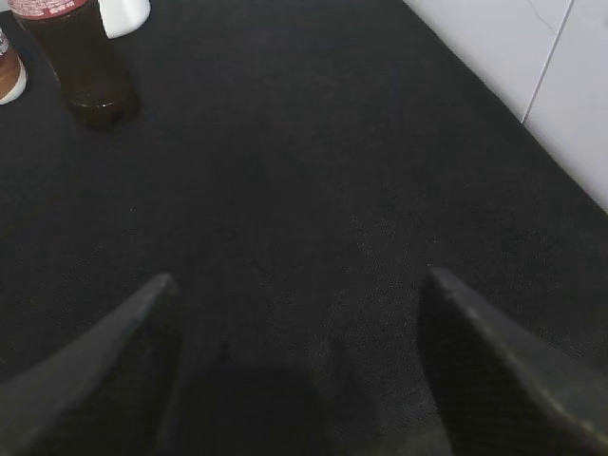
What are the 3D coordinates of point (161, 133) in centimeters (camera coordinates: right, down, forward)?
(-11.5, -6.2, 37.2)

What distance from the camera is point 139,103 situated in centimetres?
39.6

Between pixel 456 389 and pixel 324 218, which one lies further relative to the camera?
pixel 324 218

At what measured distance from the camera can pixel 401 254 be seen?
0.961ft

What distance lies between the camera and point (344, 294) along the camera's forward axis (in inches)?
10.98

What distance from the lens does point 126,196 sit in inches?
13.15

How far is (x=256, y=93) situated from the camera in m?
0.40

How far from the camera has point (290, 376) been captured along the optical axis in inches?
9.92

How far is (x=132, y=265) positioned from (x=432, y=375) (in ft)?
0.78

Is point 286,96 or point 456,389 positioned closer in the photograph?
point 456,389

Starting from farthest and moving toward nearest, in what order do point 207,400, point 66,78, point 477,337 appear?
point 66,78, point 207,400, point 477,337

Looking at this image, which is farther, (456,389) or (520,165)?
(520,165)

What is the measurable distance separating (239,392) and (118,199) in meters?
0.17

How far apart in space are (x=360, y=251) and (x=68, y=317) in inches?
7.09

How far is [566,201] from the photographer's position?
310mm

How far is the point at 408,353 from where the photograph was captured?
10.06 inches

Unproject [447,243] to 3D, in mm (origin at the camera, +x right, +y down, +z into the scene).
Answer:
(90, 21, 295)

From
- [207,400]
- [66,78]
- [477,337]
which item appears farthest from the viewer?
[66,78]

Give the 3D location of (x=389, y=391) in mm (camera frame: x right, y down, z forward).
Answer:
(43, 94, 244)

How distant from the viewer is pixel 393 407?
0.786ft

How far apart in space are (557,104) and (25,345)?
0.39 m

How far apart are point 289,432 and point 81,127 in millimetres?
288

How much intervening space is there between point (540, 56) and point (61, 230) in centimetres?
36.4
